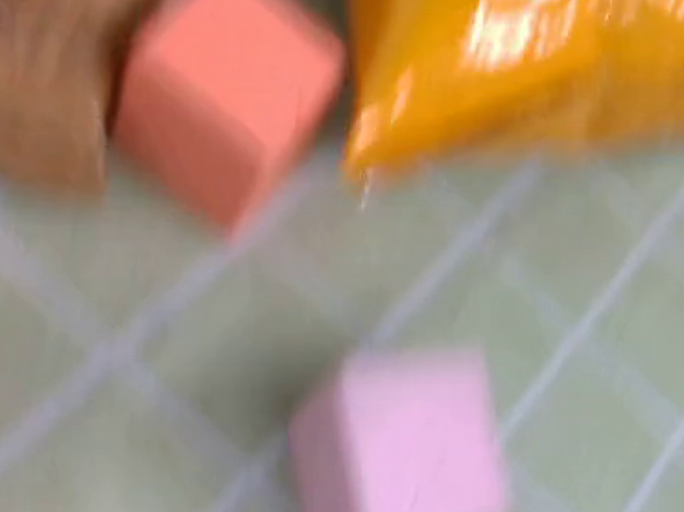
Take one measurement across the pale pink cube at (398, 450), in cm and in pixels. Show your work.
Physical size ≈ 4.9 cm
Edge pixels: (294, 468), (496, 434)
Size in pixels = √((496 - 294)² + (468 - 434)²) = 205 px
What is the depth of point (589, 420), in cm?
31.0
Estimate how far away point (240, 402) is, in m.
0.27
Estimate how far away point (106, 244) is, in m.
0.27
